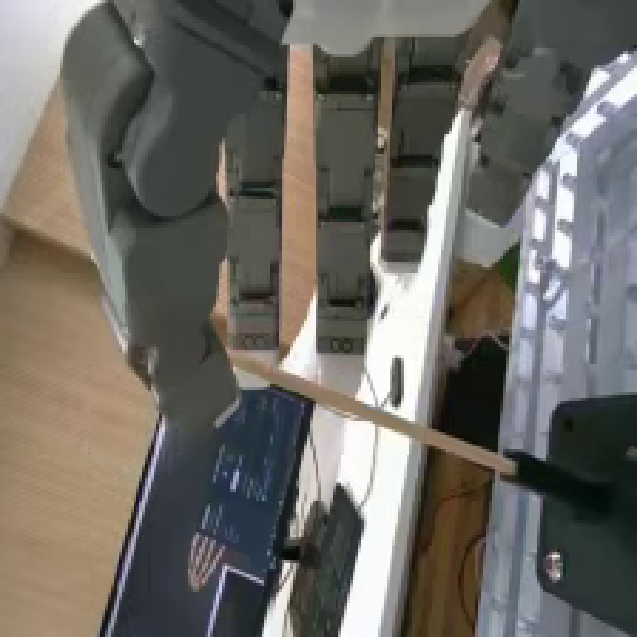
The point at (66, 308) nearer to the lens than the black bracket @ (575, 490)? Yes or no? no
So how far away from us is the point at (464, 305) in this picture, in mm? Somewhere near 1933 mm.
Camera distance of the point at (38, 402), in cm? It's roughly 238.9 cm from the lens.
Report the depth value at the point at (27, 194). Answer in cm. The depth is 239.0 cm.
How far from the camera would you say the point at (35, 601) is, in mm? Somewhere near 2210 mm.
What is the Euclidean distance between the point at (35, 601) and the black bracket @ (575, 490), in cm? roughly 293.0 cm
